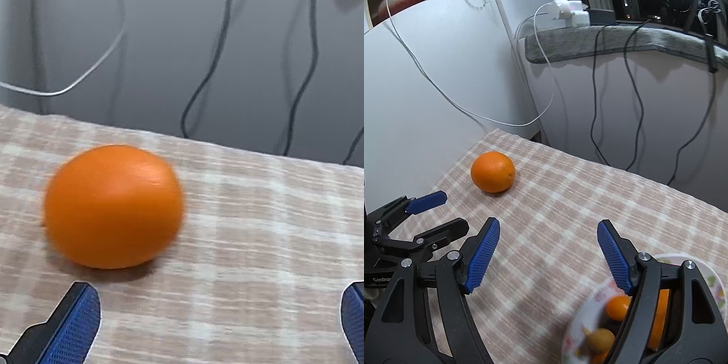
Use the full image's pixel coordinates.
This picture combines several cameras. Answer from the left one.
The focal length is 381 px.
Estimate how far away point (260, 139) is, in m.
0.52
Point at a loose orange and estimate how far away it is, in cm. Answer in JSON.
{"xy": [112, 206], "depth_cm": 17.3}
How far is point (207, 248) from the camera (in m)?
0.23
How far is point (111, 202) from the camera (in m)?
0.17
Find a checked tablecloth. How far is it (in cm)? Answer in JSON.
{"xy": [228, 362], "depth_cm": 17.9}
